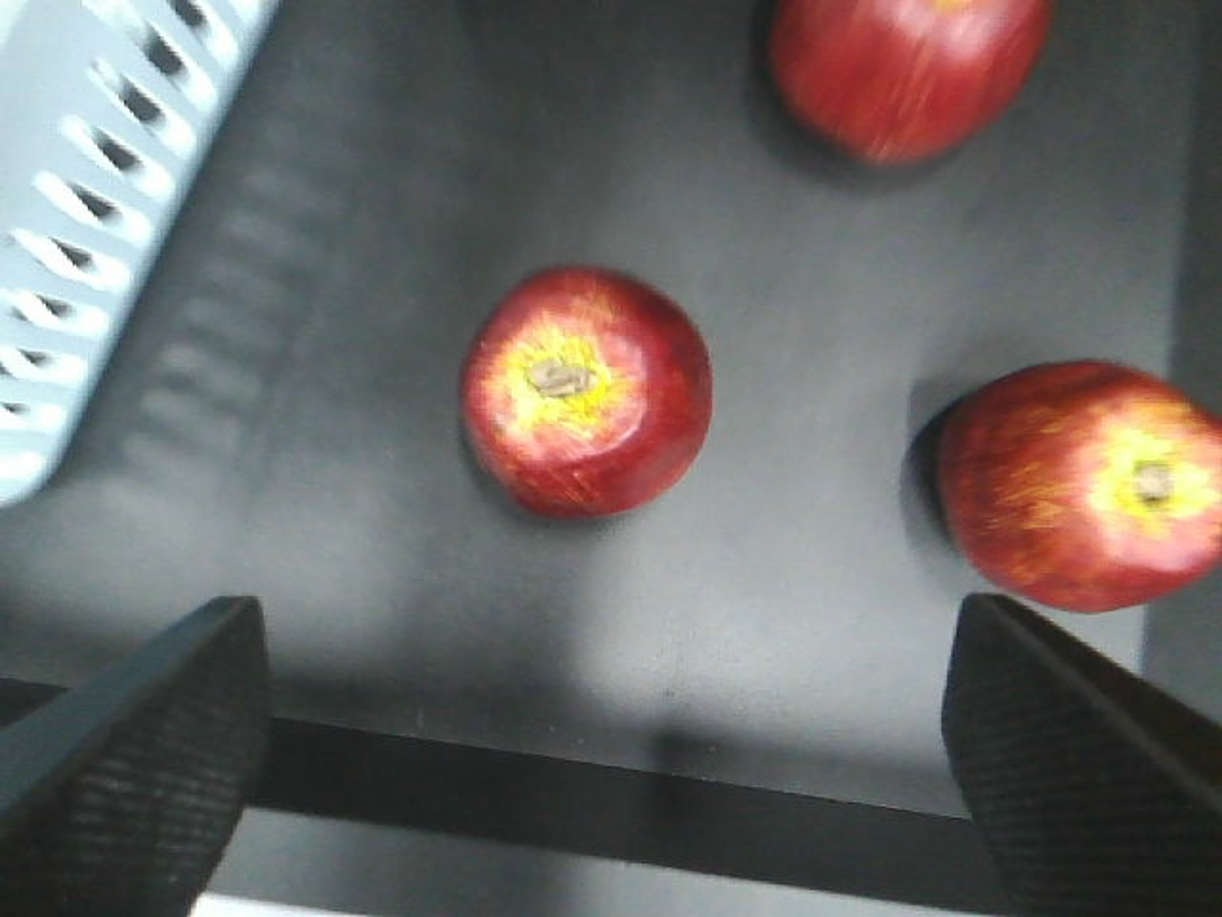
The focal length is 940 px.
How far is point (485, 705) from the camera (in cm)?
31.9
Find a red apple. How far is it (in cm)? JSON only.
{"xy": [587, 377], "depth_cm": 24.7}
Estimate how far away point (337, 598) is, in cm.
32.1
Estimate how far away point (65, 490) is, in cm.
32.2
